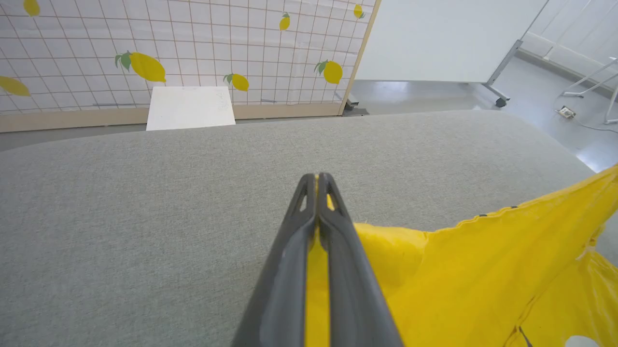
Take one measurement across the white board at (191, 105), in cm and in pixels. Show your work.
Physical size ≈ 22.2 cm
Opposite edges: (149, 108), (231, 104)
Size in pixels = √((231 - 149)² + (108 - 104)²) = 82 px
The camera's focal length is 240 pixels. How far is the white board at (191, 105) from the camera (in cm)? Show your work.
Distance = focal length × physical size / size in pixels = 240 × 22.2 / 82 = 65.0 cm
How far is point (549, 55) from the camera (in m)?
2.366
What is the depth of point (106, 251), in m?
0.195
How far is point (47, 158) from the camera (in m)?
0.252
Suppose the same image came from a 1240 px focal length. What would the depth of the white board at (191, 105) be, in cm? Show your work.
Distance = focal length × physical size / size in pixels = 1240 × 22.2 / 82 = 335.7 cm
